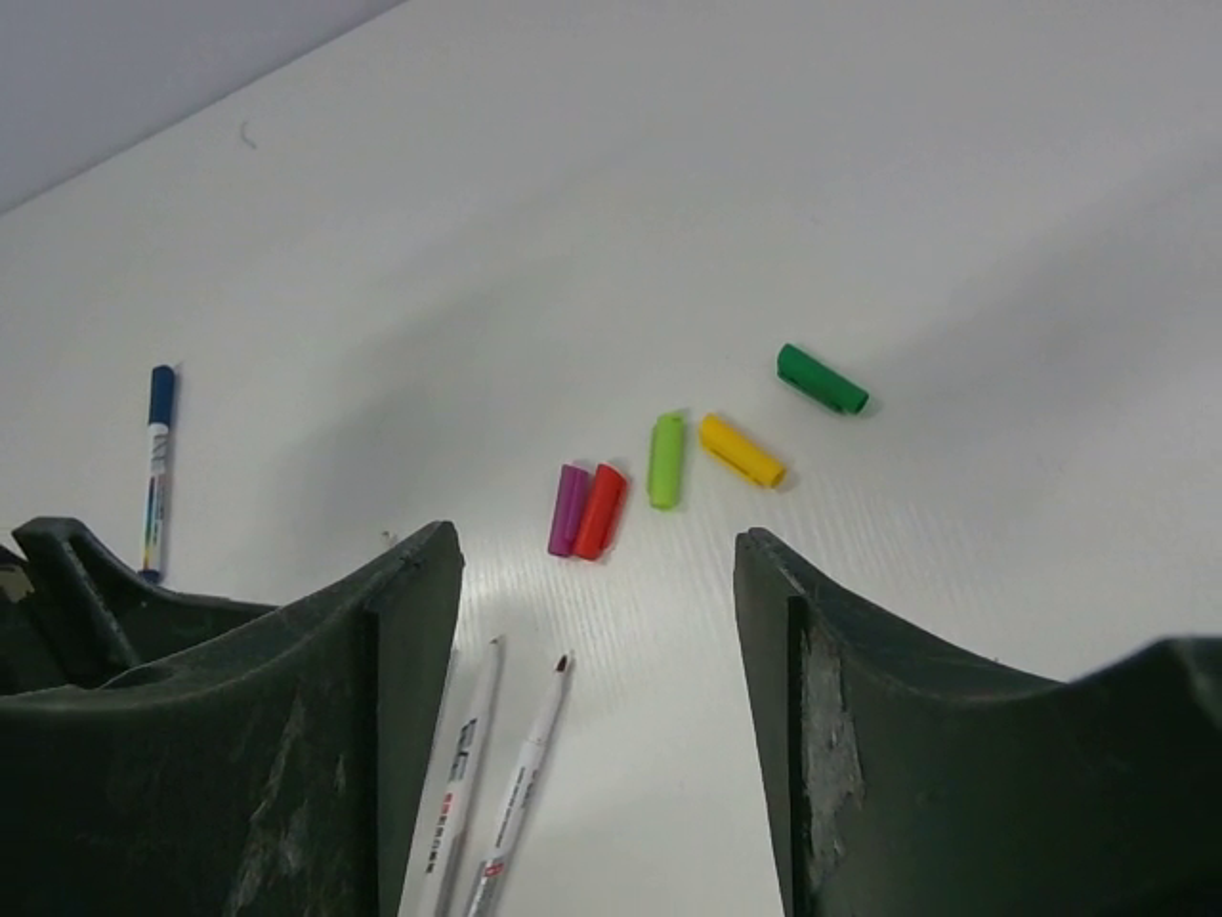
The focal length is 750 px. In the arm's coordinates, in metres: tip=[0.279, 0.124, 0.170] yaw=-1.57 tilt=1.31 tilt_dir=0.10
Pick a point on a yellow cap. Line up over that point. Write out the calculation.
Yellow cap: at (722, 440)
Where the gripper would land: (769, 653)
Offset right in the image ≈ -0.012 m
Offset up in the image ≈ 0.087 m
Image right, in the arm's axes = (cos(yaw), sin(yaw)) = (cos(-1.57), sin(-1.57)) = (0.001, -1.000)
Image up, in the arm's axes = (-sin(yaw), cos(yaw)) = (1.000, 0.001)
Move = offset right * image right + offset up * image up = -0.012 * (0.001, -1.000) + 0.087 * (1.000, 0.001) = (0.087, 0.012) m
New position = tip + move = (0.279, 0.124) + (0.087, 0.012) = (0.366, 0.136) m
Length of the move = sqrt(0.087^2 + 0.012^2) = 0.088 m
Lined up before the move (within 0.02 m)? 0.088 >= 0.02, so no
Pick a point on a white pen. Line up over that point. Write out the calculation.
White pen: at (520, 793)
Where the gripper would land: (769, 653)
Offset right in the image ≈ -0.100 m
Offset up in the image ≈ -0.049 m
Image right, in the arm's axes = (cos(yaw), sin(yaw)) = (cos(-1.57), sin(-1.57)) = (0.001, -1.000)
Image up, in the arm's axes = (-sin(yaw), cos(yaw)) = (1.000, 0.001)
Move = offset right * image right + offset up * image up = -0.100 * (0.001, -1.000) + (-0.049) * (1.000, 0.001) = (-0.049, 0.100) m
New position = tip + move = (0.279, 0.124) + (-0.049, 0.100) = (0.230, 0.224) m
Length of the move = sqrt((-0.049)^2 + 0.100^2) = 0.111 m
Lined up before the move (within 0.02 m)? 0.111 >= 0.02, so no
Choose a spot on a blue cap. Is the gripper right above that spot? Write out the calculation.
Blue cap: at (163, 373)
Where the gripper would land: (769, 653)
Offset right in the image ≈ -0.357 m
Offset up in the image ≈ 0.184 m
Image right, in the arm's axes = (cos(yaw), sin(yaw)) = (cos(-1.57), sin(-1.57)) = (0.001, -1.000)
Image up, in the arm's axes = (-sin(yaw), cos(yaw)) = (1.000, 0.001)
Move = offset right * image right + offset up * image up = -0.357 * (0.001, -1.000) + 0.184 * (1.000, 0.001) = (0.184, 0.357) m
New position = tip + move = (0.279, 0.124) + (0.184, 0.357) = (0.463, 0.481) m
Length of the move = sqrt(0.184^2 + 0.357^2) = 0.402 m
Lined up (within 0.02 m)? 0.402 >= 0.02, so no
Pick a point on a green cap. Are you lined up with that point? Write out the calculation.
Green cap: at (799, 367)
Where the gripper would land: (769, 653)
Offset right in the image ≈ 0.023 m
Offset up in the image ≈ 0.115 m
Image right, in the arm's axes = (cos(yaw), sin(yaw)) = (cos(-1.57), sin(-1.57)) = (0.001, -1.000)
Image up, in the arm's axes = (-sin(yaw), cos(yaw)) = (1.000, 0.001)
Move = offset right * image right + offset up * image up = 0.023 * (0.001, -1.000) + 0.115 * (1.000, 0.001) = (0.115, -0.023) m
New position = tip + move = (0.279, 0.124) + (0.115, -0.023) = (0.394, 0.101) m
Length of the move = sqrt(0.115^2 + (-0.023)^2) = 0.117 m
Lined up (within 0.02 m)? 0.117 >= 0.02, so no
